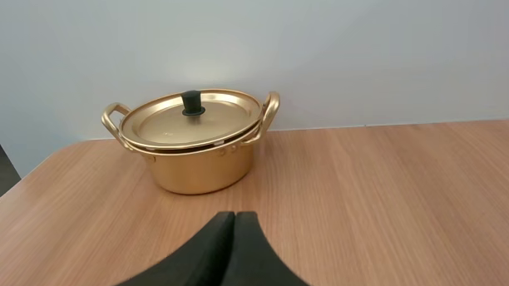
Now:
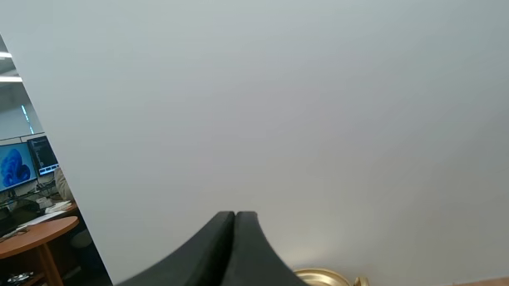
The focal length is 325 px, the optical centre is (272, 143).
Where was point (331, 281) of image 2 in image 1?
[240, 101]
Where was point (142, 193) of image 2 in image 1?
out of view
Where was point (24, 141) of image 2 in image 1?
out of view
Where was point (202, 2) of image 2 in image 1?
out of view
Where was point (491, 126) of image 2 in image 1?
out of view
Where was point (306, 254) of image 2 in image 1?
[216, 73]
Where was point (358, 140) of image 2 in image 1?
out of view
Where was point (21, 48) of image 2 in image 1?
out of view
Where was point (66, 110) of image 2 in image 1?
out of view
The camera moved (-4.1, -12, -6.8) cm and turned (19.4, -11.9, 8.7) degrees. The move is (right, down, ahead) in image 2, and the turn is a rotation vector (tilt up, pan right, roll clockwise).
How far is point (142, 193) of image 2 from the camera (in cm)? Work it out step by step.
Same point in image 1: out of view, so can't triangulate
Depth ≈ 56.0 cm
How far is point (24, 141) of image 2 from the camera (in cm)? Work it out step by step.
Same point in image 1: out of view, so can't triangulate
Depth ≈ 277.9 cm
